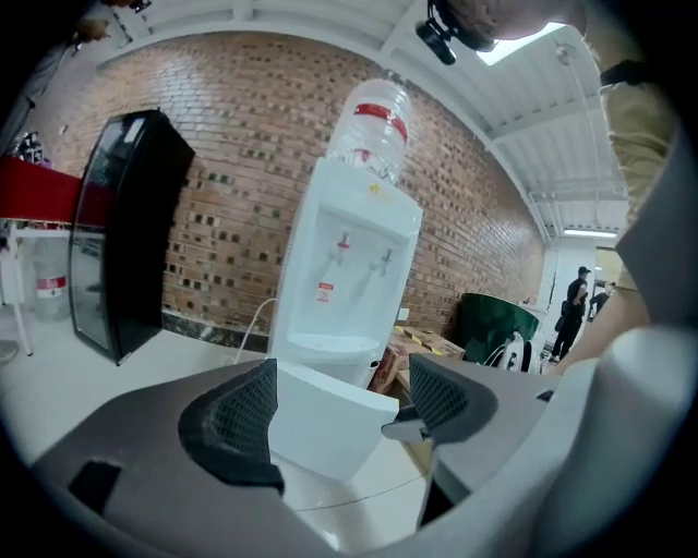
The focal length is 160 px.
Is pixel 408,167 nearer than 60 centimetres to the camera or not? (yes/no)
no
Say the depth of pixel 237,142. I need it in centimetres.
roughly 65.7 centimetres
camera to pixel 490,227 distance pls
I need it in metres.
roughly 1.451 metres
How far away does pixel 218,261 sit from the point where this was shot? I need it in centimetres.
roughly 74.4 centimetres
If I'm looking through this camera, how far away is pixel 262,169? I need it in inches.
roughly 29.1 inches
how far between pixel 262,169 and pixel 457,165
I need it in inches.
roughly 62.9 inches
